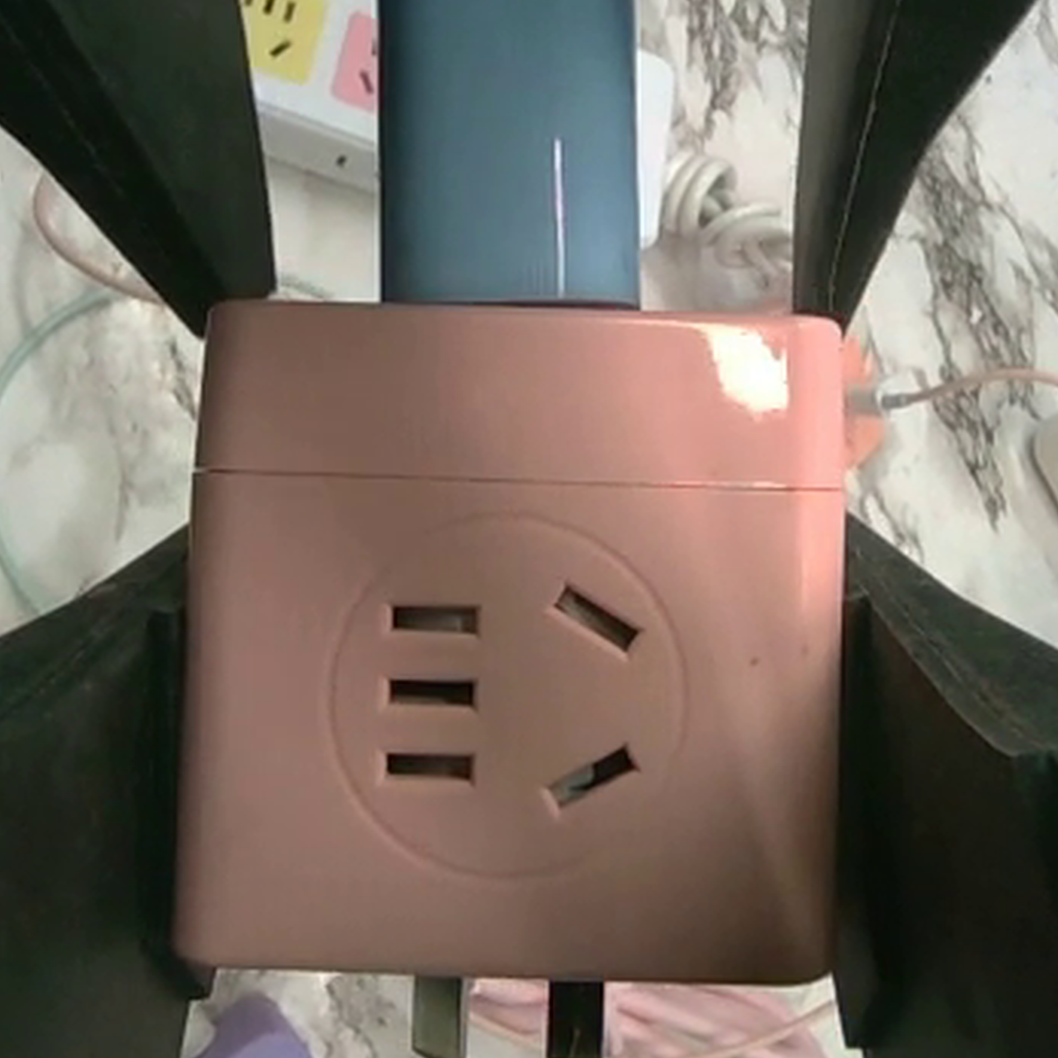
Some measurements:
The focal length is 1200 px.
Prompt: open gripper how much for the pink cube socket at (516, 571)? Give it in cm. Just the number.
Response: 5.6

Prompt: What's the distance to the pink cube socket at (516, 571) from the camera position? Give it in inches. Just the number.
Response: 4.1

